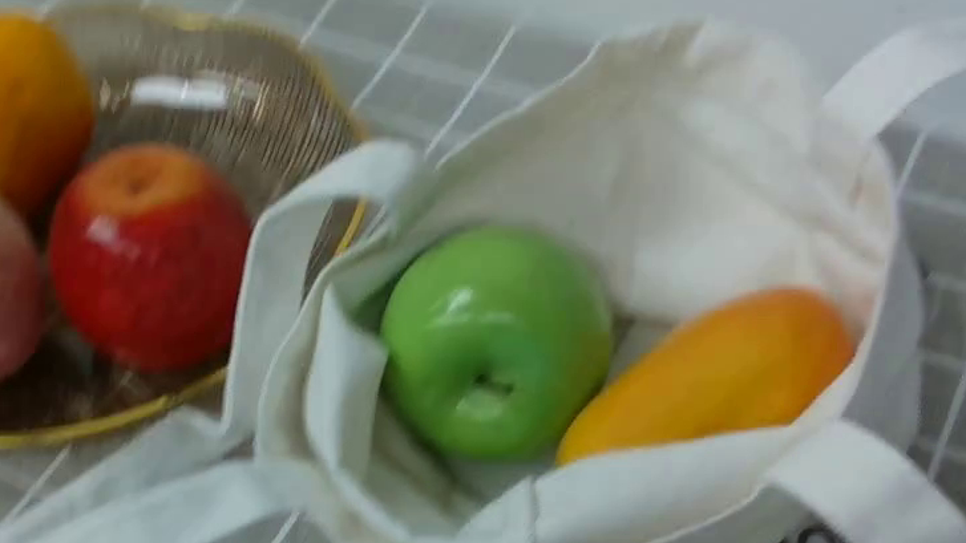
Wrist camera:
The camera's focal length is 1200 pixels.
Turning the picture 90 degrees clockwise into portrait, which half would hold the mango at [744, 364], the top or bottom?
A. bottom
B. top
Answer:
A
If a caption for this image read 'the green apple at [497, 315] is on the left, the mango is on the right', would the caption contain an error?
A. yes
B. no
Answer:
B
